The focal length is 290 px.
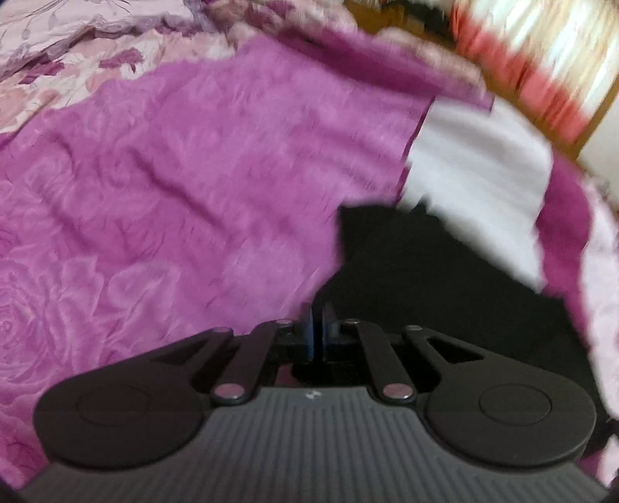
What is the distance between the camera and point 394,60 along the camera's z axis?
1.764ft

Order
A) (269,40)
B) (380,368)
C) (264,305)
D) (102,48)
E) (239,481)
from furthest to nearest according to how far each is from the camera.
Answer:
(269,40) → (102,48) → (264,305) → (380,368) → (239,481)

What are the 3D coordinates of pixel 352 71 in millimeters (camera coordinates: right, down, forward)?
(87, -383, 578)

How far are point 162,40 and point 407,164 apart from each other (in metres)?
0.53

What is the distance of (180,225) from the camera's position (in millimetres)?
192

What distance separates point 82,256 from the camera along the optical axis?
5.55 inches

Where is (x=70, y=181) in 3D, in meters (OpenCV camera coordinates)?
(-0.196, -0.047, 0.166)

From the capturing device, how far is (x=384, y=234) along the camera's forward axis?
0.27m

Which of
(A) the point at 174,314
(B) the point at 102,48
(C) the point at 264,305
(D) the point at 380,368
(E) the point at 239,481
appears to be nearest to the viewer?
(E) the point at 239,481

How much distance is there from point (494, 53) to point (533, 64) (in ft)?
1.21

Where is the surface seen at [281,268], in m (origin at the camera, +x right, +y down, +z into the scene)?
(-0.024, 0.021, 0.207)

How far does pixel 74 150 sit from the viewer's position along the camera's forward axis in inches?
7.18

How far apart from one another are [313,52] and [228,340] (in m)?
0.69

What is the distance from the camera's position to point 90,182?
0.576 feet

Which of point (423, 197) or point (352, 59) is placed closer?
point (423, 197)

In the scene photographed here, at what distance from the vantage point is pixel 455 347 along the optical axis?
78 millimetres

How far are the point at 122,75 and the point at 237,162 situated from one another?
24.9cm

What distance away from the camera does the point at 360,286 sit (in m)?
0.22

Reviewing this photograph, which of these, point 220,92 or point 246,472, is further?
point 220,92

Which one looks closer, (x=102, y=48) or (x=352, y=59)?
(x=102, y=48)

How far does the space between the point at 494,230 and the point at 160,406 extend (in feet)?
1.47

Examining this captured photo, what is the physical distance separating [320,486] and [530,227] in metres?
0.58

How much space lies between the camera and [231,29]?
0.58 meters
